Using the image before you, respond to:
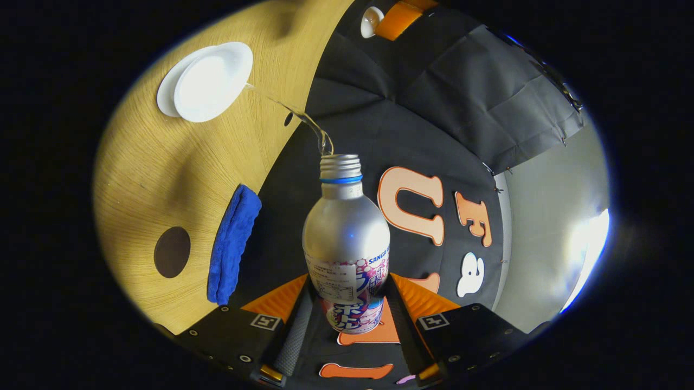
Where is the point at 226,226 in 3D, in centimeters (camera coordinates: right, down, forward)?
(-25.9, 6.6, 29.9)

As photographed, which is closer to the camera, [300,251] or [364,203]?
[364,203]

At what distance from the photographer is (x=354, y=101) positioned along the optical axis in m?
0.54

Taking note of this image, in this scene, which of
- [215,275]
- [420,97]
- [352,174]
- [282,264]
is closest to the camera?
[352,174]

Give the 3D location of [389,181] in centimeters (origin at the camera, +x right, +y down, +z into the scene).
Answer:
(12.9, -6.2, 52.9)

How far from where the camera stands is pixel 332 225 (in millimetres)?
94

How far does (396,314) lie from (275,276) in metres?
0.39

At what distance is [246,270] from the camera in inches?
14.38

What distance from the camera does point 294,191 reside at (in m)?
0.47

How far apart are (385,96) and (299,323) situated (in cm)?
76.4

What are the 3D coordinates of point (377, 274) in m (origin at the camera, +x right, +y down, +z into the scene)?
(0.019, 0.055, 0.101)

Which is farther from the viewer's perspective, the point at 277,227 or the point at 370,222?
the point at 277,227

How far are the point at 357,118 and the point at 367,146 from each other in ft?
0.41

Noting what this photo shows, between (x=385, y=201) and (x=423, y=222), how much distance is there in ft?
0.50

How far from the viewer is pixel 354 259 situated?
0.298 feet

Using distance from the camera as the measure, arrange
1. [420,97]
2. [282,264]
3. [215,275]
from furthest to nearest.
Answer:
[420,97]
[282,264]
[215,275]

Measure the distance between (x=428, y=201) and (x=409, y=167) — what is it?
152mm

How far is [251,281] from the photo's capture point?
14.17 inches

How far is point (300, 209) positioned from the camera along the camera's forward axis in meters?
0.46

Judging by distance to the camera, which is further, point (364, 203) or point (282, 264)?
point (282, 264)

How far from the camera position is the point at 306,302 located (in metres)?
0.10

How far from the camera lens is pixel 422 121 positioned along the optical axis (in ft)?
2.07

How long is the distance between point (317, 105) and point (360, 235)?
0.61m
